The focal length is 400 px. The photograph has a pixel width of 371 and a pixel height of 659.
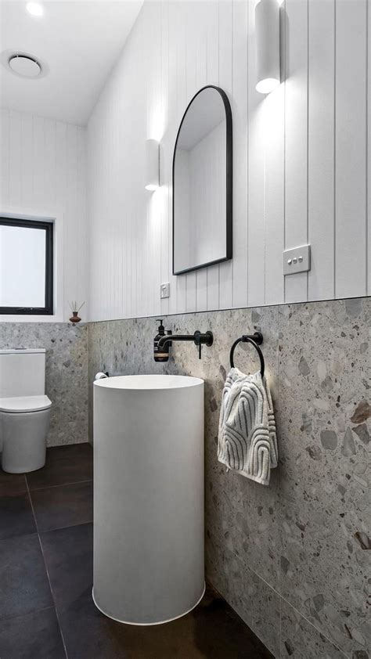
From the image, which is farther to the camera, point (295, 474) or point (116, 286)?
point (116, 286)

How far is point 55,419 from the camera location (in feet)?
11.3

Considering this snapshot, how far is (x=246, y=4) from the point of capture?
53.7 inches

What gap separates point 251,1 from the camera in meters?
1.34

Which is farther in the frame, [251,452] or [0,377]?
[0,377]

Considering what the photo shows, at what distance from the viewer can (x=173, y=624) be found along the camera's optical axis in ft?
4.41

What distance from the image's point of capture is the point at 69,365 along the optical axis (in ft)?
11.4

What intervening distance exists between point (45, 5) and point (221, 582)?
3005 millimetres

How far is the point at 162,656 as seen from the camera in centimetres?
121

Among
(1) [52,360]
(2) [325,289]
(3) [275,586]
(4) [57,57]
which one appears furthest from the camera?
(1) [52,360]

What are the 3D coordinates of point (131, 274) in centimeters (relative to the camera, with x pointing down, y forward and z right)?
(-34, 249, -33)

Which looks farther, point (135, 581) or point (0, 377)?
point (0, 377)

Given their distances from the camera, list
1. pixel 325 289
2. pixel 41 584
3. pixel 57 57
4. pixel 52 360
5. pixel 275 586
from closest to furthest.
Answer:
pixel 325 289 < pixel 275 586 < pixel 41 584 < pixel 57 57 < pixel 52 360

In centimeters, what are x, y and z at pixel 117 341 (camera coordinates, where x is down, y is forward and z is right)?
(8, 273, -46)

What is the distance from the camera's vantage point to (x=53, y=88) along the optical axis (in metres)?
3.02

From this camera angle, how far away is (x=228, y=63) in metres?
1.46

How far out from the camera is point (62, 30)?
8.00 feet

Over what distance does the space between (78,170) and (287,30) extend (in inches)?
109

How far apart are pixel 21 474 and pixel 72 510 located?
30.1 inches

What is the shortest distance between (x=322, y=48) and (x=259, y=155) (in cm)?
33

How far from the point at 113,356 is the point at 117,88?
6.01 ft

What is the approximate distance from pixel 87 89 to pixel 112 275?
4.83 ft

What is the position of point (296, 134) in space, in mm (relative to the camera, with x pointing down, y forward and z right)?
(-547, 1127, 310)
